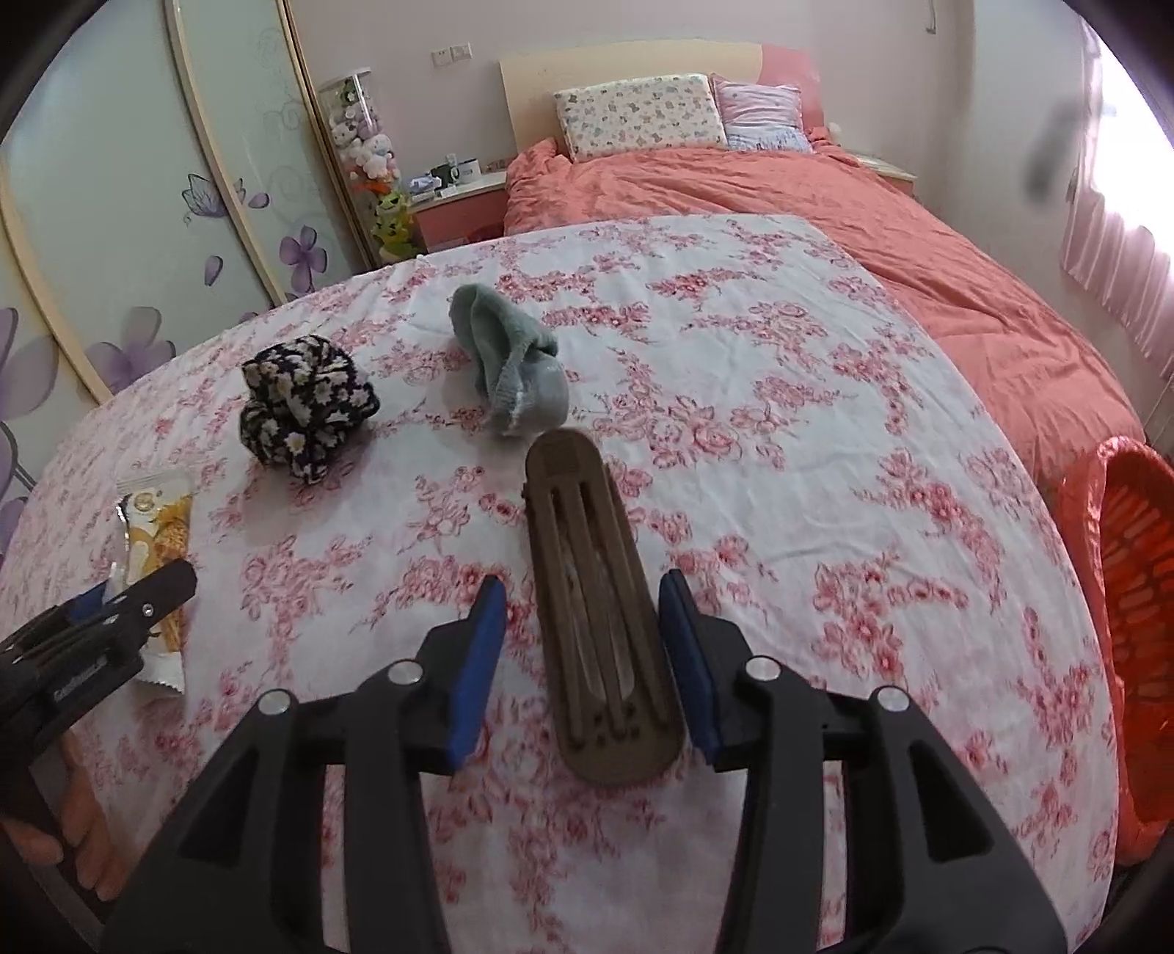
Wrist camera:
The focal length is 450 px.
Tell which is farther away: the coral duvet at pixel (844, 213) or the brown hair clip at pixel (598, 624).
the coral duvet
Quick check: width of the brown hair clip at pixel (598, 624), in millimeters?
about 31 millimeters
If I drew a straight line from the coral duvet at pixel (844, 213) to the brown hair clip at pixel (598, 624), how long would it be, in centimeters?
about 141.0 centimeters
